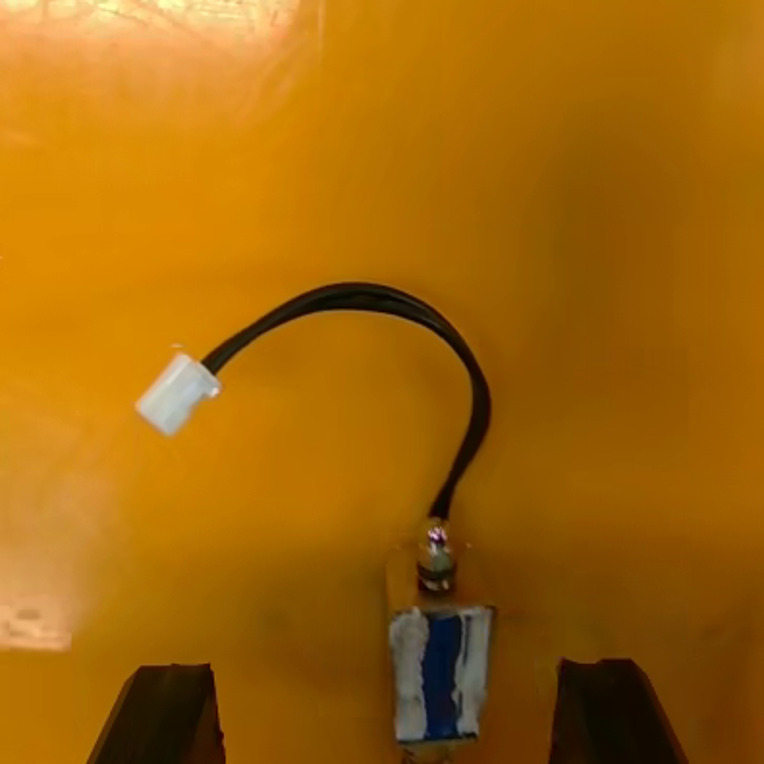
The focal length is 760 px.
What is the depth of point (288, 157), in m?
0.10
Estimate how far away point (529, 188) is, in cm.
10.4
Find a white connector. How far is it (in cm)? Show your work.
Location: (174, 396)
Opposite edges: (150, 421), (204, 367)
Size in pixels = sqrt((204 - 150)**2 + (421 - 367)**2) = 76 px
Actual size ~ 1.1 cm
Distance from the camera = focal length * actual size / size in pixels = 760 * 1.1 / 76 = 11.0 cm
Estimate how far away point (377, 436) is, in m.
0.12
